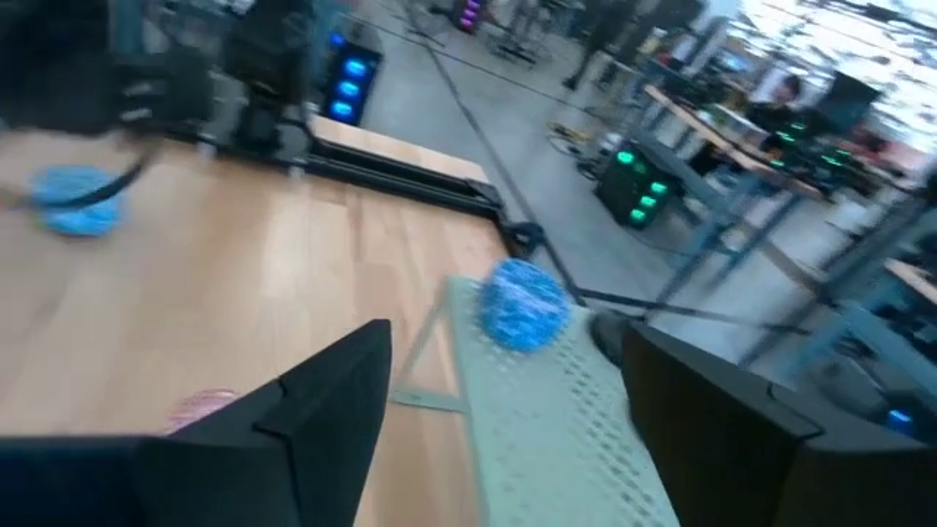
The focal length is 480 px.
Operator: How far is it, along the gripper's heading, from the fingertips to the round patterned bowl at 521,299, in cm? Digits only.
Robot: 18.4
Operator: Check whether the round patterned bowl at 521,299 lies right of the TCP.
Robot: yes
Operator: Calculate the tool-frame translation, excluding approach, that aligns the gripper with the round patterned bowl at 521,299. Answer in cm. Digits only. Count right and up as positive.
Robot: [2.5, -7.6]
